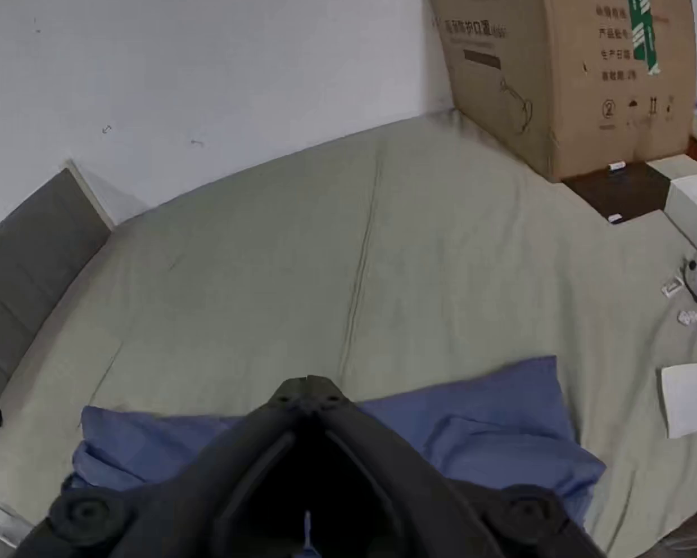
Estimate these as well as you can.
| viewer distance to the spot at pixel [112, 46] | 69 centimeters |
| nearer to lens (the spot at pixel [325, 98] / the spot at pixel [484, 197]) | the spot at pixel [484, 197] |
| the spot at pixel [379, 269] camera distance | 51 centimeters |
